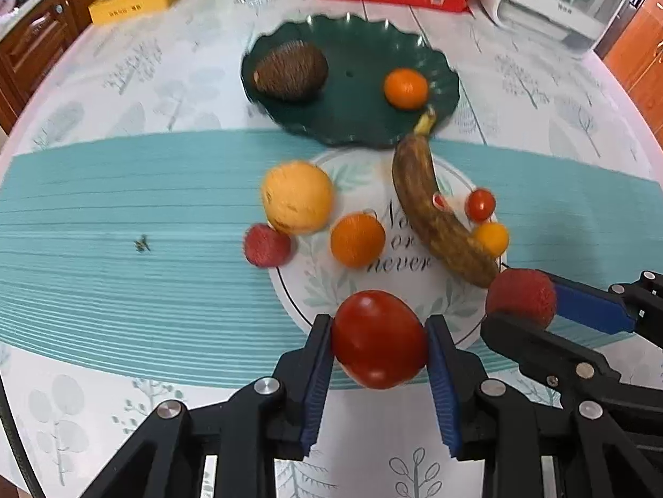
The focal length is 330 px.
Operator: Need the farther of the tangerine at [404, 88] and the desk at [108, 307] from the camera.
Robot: tangerine
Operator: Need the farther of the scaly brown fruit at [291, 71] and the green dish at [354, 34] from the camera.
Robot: green dish
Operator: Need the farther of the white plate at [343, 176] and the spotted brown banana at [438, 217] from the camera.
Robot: white plate
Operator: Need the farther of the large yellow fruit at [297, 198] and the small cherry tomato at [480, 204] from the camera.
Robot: small cherry tomato
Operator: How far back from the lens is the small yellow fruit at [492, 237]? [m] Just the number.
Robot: 0.252
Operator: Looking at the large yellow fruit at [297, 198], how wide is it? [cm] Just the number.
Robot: 5.3
